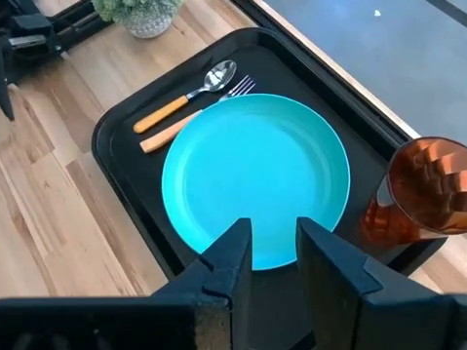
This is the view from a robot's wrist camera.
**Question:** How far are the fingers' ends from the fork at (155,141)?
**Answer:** Roughly 0.418 meters.

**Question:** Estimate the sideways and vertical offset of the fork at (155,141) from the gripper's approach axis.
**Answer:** Left by 0.152 meters; down by 0.066 meters.

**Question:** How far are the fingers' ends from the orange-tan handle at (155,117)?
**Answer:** Roughly 0.448 meters.

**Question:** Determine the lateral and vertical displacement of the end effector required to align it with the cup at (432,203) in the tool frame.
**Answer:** Right by 0.197 meters; down by 0.095 meters.

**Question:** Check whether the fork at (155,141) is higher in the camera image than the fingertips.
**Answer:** Yes.

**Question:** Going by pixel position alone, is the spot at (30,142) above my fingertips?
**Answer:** Yes.

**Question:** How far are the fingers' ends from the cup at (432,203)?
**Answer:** Roughly 0.312 meters.

